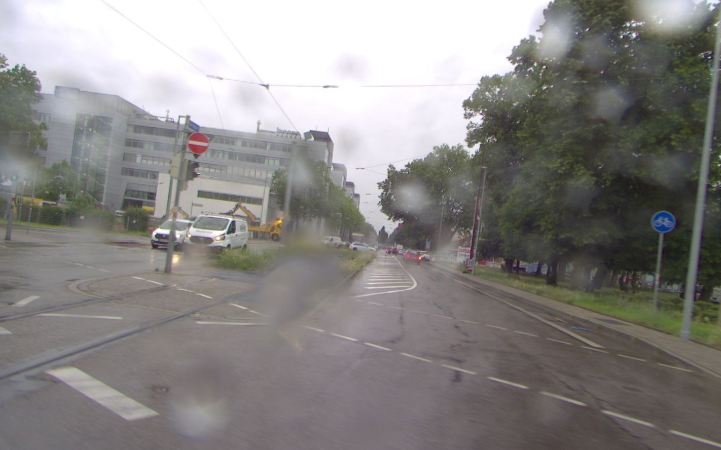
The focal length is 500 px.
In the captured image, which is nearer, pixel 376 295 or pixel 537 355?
pixel 537 355

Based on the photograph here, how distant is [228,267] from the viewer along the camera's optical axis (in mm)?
18393

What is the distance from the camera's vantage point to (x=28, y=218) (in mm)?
42128

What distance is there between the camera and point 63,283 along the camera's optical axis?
9920mm

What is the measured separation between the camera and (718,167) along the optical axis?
87.1ft

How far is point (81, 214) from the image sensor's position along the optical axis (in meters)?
41.8

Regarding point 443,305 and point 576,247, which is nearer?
point 443,305

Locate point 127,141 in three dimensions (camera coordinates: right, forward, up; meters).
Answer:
(-6.23, 13.66, 2.15)

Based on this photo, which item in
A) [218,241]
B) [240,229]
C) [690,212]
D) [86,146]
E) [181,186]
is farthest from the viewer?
[690,212]

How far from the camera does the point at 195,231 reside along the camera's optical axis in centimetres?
2303

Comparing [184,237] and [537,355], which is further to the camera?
[184,237]

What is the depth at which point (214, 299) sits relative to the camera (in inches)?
403

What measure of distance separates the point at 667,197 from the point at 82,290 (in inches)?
1308

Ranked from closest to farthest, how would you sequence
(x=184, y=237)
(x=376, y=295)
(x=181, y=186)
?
1. (x=181, y=186)
2. (x=376, y=295)
3. (x=184, y=237)

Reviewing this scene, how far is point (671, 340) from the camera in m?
11.6

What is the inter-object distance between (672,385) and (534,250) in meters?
29.2

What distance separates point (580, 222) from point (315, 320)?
2847 centimetres

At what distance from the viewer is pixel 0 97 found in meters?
44.9

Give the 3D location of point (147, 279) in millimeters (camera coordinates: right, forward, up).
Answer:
(-4999, 11900, -1253)

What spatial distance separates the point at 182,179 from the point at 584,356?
1110 cm

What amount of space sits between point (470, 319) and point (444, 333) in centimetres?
305

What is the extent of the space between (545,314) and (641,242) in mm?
19931

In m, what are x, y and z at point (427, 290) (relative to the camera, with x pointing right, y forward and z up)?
(2.67, 19.71, -2.51)
